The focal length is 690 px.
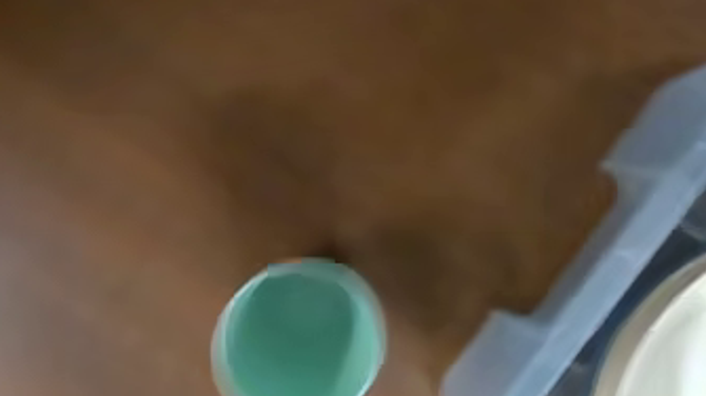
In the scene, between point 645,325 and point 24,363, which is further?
point 24,363

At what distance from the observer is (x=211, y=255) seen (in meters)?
0.393

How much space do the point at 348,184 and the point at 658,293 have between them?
0.565 ft

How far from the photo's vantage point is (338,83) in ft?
1.289

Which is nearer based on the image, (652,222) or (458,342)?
(652,222)

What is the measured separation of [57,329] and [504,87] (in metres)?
0.294

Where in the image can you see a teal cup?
[298,344]

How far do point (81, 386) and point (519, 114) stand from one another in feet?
0.985

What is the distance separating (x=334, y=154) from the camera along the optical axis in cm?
39.4

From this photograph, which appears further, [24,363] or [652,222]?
[24,363]

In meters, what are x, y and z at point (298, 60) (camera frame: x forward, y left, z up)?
(0.391, 0.031, 0.077)

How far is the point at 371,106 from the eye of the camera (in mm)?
394

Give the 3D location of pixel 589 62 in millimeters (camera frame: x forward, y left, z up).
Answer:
(398, -134, 77)

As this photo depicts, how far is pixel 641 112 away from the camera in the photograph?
39.9cm

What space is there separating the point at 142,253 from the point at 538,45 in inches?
10.09

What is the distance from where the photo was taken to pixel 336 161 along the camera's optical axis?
39.4 cm

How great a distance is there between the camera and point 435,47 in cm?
39.5

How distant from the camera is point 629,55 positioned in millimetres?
399
